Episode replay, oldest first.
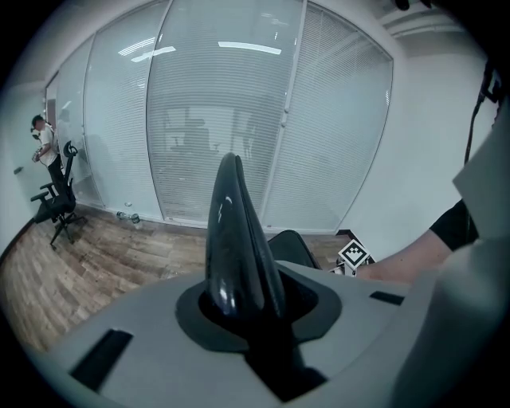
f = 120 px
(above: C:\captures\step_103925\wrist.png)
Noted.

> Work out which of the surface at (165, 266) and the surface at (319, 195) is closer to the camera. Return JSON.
{"estimate": "surface at (165, 266)"}
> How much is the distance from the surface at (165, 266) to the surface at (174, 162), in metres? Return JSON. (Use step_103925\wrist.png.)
{"estimate_m": 0.911}
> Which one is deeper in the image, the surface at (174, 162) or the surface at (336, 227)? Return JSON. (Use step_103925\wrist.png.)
{"estimate": "surface at (336, 227)"}
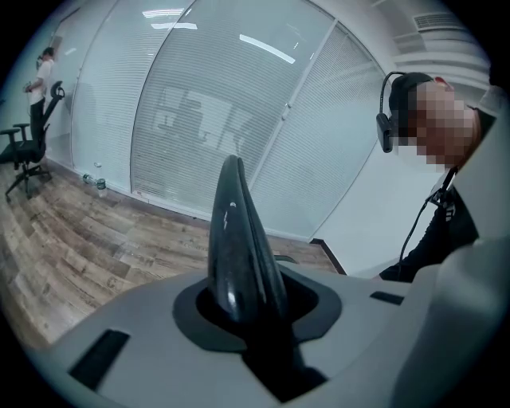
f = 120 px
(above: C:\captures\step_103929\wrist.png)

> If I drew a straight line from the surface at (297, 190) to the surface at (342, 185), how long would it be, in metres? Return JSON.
{"estimate_m": 0.570}
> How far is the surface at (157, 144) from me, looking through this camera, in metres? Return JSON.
{"estimate_m": 0.762}
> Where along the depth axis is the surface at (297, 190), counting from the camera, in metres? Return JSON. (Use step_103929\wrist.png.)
{"estimate_m": 1.148}
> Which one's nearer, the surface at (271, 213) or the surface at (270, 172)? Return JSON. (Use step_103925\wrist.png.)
{"estimate": "surface at (270, 172)"}
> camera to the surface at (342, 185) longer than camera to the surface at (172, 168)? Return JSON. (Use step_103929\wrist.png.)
{"estimate": true}
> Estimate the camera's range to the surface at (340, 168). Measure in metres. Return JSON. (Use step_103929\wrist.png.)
{"estimate_m": 1.072}
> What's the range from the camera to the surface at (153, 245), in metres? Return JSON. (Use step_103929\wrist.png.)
{"estimate_m": 0.706}
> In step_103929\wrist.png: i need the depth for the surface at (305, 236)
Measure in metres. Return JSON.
{"estimate_m": 1.549}
